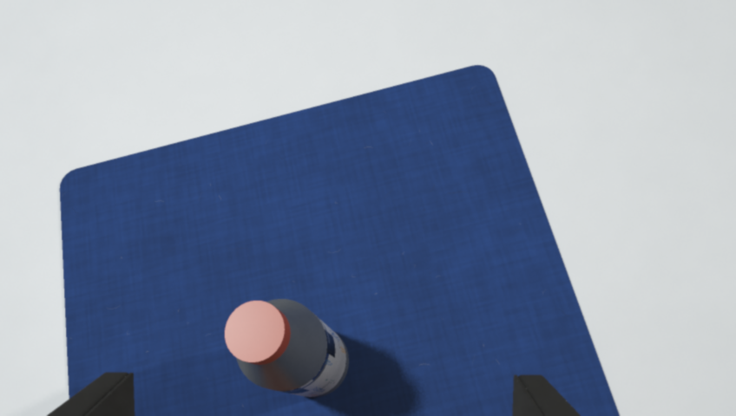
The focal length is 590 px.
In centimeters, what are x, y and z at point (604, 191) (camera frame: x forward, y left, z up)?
(45.8, -18.3, 1.2)

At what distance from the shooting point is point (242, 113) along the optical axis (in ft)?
1.697

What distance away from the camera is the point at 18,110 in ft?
1.784

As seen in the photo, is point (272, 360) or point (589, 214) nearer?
point (272, 360)

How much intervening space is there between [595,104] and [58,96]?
0.476 meters

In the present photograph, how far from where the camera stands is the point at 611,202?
17.91 inches

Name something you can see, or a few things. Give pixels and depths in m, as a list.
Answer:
- bottle (286, 347): 0.303 m

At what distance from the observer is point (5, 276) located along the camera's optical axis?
48.8 centimetres

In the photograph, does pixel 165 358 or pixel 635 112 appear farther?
pixel 635 112

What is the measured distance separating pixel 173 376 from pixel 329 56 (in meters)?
0.297

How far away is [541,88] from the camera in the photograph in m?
0.494

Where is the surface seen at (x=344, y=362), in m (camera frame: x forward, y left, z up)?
(0.410, 0.017, -0.108)

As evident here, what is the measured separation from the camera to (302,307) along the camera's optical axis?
1.104 feet

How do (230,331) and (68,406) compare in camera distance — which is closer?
(68,406)

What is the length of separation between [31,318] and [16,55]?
0.857 feet

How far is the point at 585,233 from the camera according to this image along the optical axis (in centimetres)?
44.9

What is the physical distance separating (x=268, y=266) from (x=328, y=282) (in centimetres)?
5.0

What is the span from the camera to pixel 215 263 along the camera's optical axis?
0.470 m
